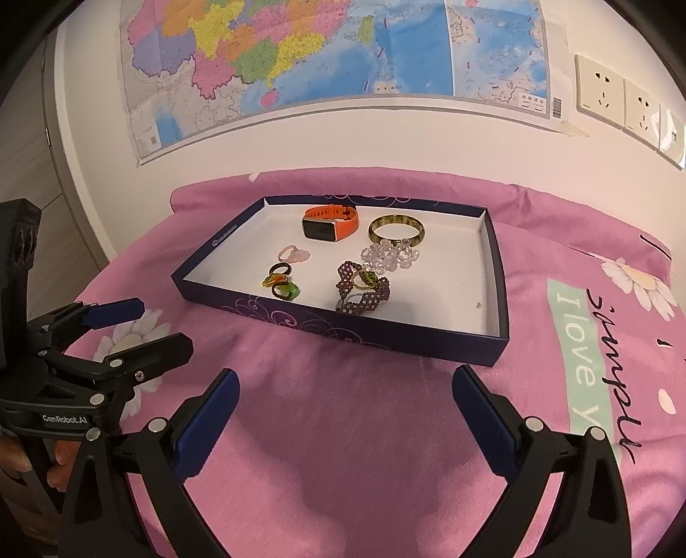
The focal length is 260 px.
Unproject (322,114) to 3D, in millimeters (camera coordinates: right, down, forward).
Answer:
(-33, -272, 324)

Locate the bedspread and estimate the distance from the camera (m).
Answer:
(429, 429), 0.133 m

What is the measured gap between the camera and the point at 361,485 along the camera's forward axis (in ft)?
0.377

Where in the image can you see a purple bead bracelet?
(362, 290)

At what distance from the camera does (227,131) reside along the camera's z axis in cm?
38.8

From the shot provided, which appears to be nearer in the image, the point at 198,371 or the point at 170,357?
the point at 170,357

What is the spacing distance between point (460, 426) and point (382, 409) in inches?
1.94

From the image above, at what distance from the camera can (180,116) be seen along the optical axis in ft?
1.257

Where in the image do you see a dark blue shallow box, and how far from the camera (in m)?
(343, 326), 0.176 m

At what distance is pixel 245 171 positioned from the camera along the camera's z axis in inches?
17.20

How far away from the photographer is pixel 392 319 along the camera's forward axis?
197 millimetres

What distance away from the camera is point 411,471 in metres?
0.117

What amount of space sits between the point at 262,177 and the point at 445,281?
1.185 feet

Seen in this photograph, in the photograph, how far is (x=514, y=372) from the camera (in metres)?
0.148

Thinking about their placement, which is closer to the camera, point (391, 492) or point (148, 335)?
point (391, 492)

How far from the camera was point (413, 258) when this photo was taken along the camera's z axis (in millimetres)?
240

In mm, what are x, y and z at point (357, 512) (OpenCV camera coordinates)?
(7, 112, 103)

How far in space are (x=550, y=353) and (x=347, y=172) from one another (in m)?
0.345

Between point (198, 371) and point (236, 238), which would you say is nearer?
point (198, 371)

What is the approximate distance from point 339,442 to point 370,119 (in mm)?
378

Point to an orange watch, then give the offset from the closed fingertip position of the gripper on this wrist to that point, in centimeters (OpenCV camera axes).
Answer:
(330,225), offset (-1.5, -11.2, 14.3)
